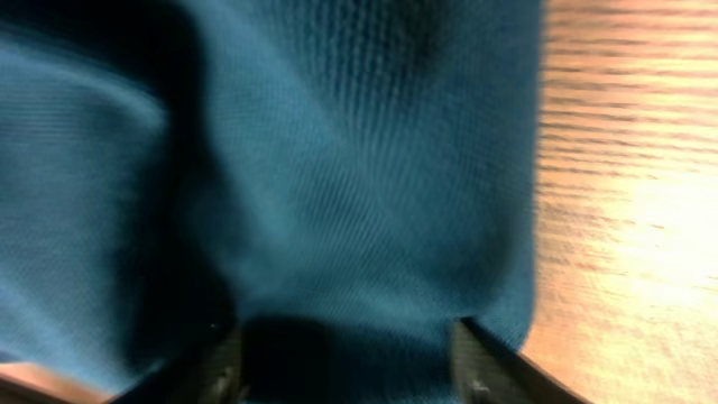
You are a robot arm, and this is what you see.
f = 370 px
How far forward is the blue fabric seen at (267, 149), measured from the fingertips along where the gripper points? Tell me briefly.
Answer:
The blue fabric: 0.011 meters.
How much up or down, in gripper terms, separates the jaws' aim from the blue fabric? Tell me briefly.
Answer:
Roughly 0.047 meters up.
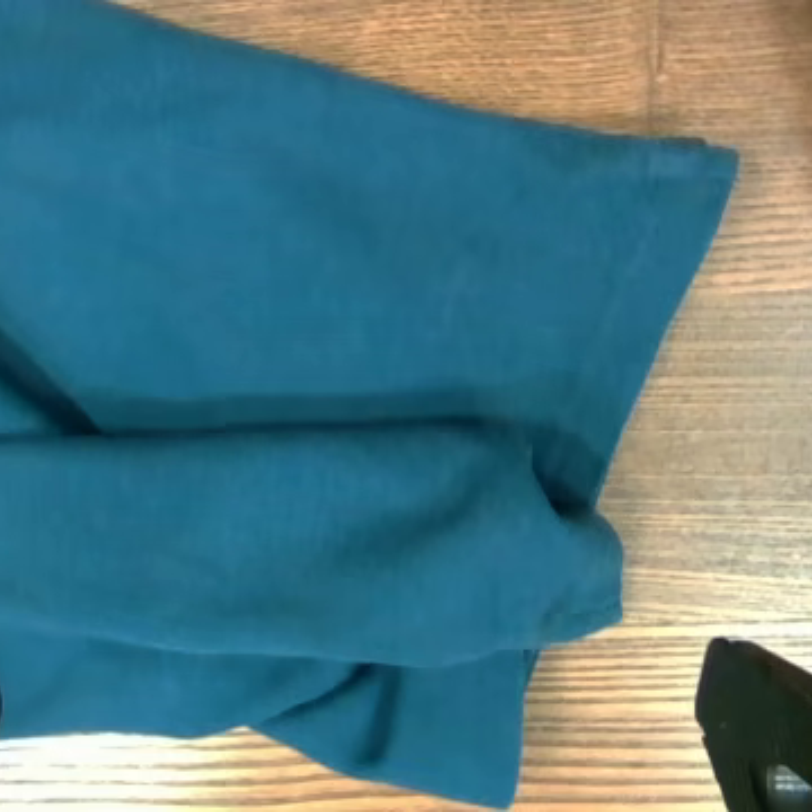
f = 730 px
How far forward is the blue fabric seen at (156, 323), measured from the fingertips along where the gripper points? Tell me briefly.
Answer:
The blue fabric: 0.175 meters.
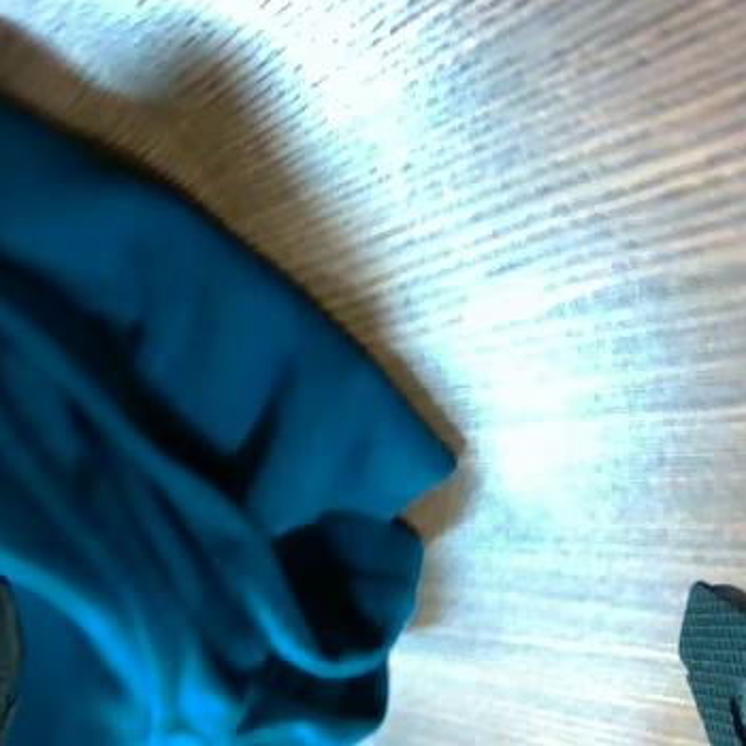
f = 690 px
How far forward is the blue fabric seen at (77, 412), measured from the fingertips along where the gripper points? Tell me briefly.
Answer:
The blue fabric seen at (77, 412): 0.080 meters.
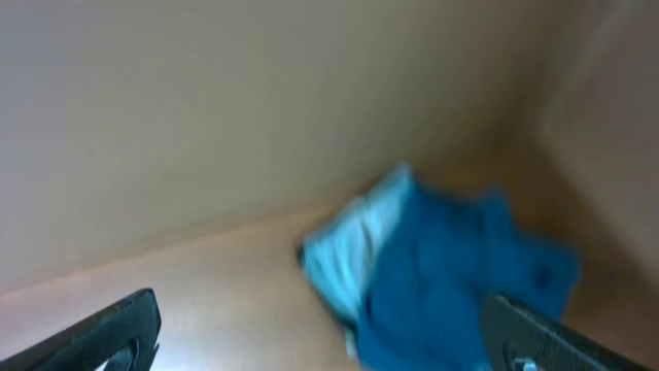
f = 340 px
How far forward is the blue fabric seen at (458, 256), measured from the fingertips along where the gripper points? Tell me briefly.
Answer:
The blue fabric seen at (458, 256): 0.239 meters.
